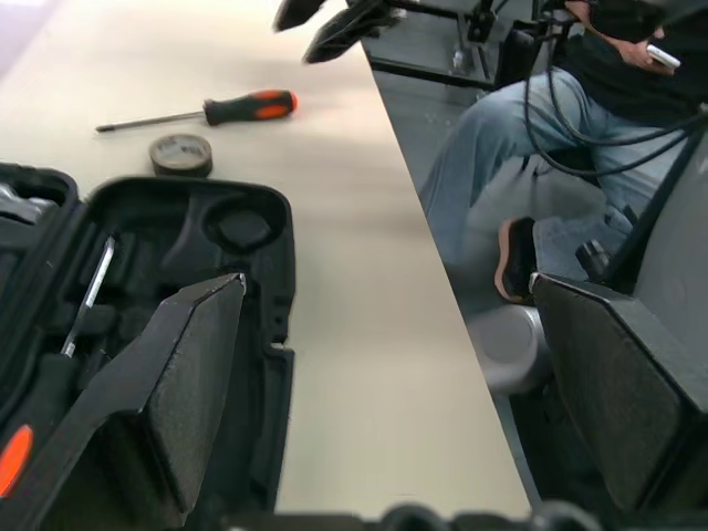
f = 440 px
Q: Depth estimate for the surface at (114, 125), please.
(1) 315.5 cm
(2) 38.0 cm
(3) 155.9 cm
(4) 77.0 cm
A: 2
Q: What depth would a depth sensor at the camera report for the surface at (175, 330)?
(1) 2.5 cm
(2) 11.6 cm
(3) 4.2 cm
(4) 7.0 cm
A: 4
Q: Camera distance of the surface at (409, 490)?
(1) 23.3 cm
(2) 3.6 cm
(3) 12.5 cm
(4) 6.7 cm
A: 1
